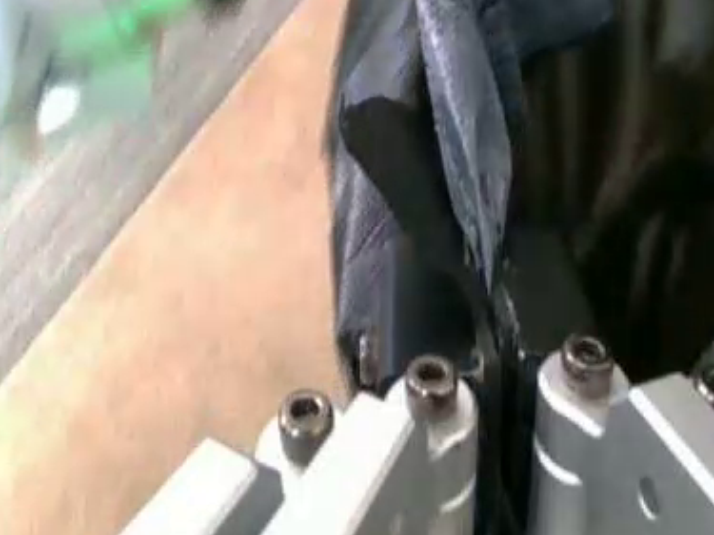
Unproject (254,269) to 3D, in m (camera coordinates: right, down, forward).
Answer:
(-0.123, 0.001, 0.761)

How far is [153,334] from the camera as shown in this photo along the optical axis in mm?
772

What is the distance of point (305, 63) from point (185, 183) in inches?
8.03

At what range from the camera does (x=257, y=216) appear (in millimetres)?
787

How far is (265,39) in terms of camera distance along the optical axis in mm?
899

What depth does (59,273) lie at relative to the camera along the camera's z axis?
859mm

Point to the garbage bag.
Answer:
[456,128]

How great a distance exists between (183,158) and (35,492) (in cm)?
35.2

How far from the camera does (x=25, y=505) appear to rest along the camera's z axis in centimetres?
74.0

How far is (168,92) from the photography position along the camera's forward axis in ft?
3.028

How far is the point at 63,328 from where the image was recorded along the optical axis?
0.815m

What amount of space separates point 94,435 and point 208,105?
1.181 ft

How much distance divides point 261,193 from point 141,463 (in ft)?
0.902

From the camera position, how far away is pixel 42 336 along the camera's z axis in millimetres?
822

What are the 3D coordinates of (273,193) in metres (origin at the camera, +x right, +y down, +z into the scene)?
(-0.106, -0.071, 0.793)
